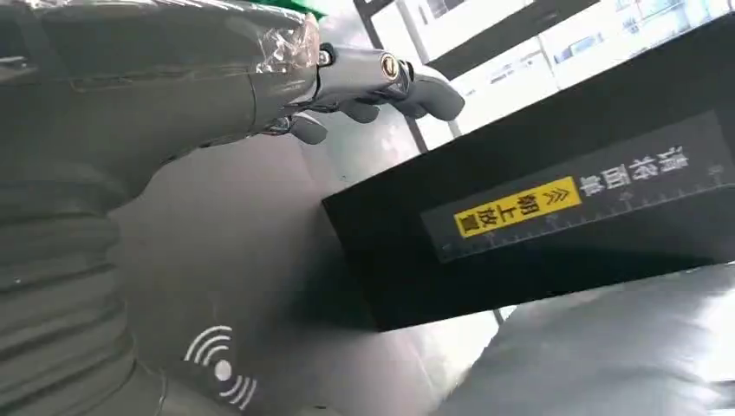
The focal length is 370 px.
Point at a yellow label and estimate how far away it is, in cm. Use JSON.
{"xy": [552, 197], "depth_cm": 26.8}
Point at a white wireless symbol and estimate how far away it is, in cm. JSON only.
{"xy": [212, 340], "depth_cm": 22.2}
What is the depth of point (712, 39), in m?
0.213
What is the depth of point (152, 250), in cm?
21.1
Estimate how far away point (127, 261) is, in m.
0.198
